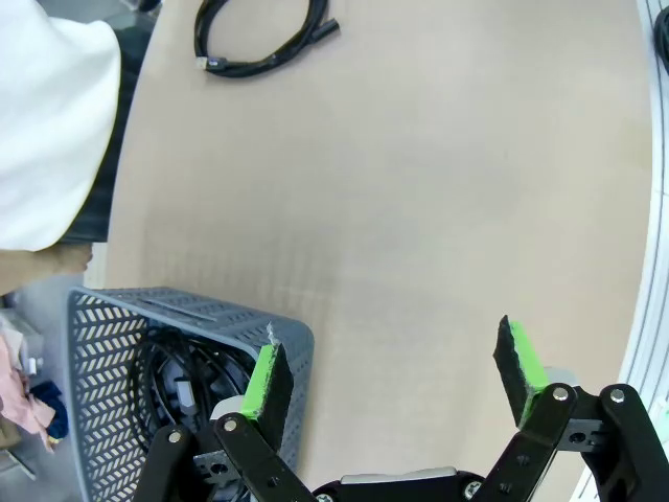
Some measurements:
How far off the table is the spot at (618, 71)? 0.0 centimeters
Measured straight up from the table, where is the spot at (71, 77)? 9.2 centimeters
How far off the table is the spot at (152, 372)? 2.7 centimeters
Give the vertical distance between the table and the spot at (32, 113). 12.4 centimeters
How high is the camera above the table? 33.8 centimeters
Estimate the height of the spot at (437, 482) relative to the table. 26.1 centimeters
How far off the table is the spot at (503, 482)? 26.9 centimeters
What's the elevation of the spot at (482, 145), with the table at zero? 0.0 centimeters
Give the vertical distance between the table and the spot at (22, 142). 12.5 centimeters
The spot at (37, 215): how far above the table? 6.7 centimeters
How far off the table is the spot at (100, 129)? 2.9 centimeters
